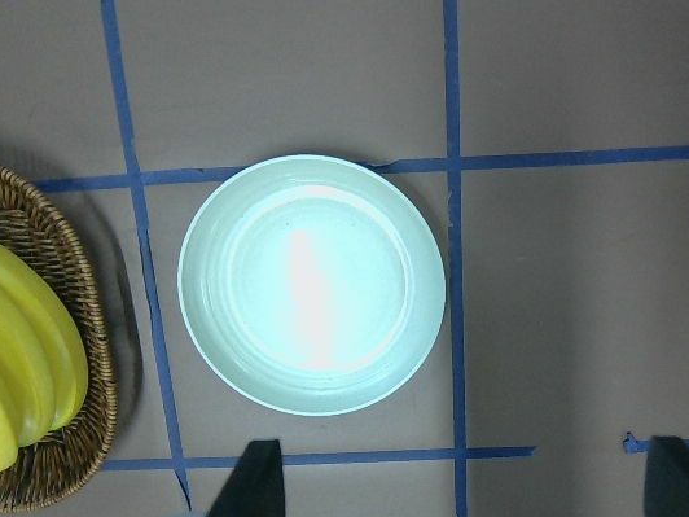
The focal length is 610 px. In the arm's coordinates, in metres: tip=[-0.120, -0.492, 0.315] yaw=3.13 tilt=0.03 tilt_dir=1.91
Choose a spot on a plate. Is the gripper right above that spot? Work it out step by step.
Plate: at (312, 288)
Spot straight below the gripper: (440, 269)
Error right in the image ~ -0.098 m
Error up in the image ~ -0.015 m
Image right, in the arm's axes = (cos(yaw), sin(yaw)) = (cos(3.13), sin(3.13)) = (-1.000, 0.012)
Image up, in the arm's axes = (-sin(yaw), cos(yaw)) = (-0.012, -1.000)
Move = error right * image right + error up * image up = -0.098 * (-1.000, 0.012) + (-0.015) * (-0.012, -1.000) = (0.098, 0.014) m
Target = tip + move = (-0.120, -0.492) + (0.098, 0.014) = (-0.022, -0.478) m
Length of the move = sqrt(0.098**2 + 0.014**2) = 0.099 m
Lined up (within 0.02 m)? 0.099 >= 0.02, so no
